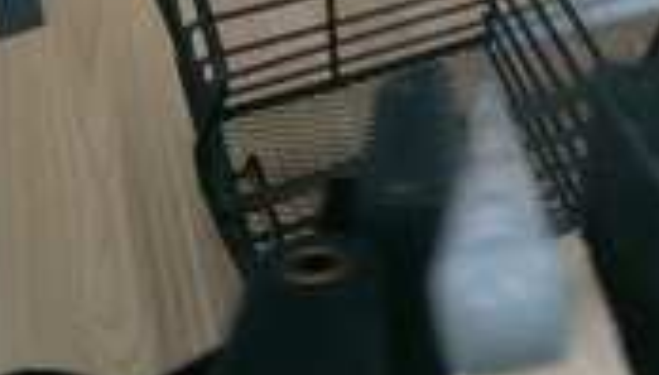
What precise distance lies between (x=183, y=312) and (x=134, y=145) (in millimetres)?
68

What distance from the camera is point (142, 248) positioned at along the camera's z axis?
0.296 metres

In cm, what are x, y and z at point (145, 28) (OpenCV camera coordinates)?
(-7.2, -6.5, 33.9)

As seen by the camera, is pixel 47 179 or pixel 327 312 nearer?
pixel 327 312

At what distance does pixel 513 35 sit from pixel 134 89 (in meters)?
0.145

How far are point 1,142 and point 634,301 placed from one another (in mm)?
282

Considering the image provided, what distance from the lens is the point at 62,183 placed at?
0.310m

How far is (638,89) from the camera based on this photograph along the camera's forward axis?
0.095 metres

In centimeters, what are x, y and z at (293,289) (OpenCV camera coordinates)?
(-0.3, 0.8, 7.1)

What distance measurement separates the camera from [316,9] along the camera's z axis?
1.100 feet

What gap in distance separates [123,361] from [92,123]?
92mm

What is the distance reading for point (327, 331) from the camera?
0.213ft

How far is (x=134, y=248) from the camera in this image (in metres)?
0.296

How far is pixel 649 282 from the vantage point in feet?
0.259

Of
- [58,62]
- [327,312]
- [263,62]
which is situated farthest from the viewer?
[58,62]

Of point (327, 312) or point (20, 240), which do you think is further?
point (20, 240)

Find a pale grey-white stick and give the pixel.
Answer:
(498, 267)

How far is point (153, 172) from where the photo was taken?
309 millimetres
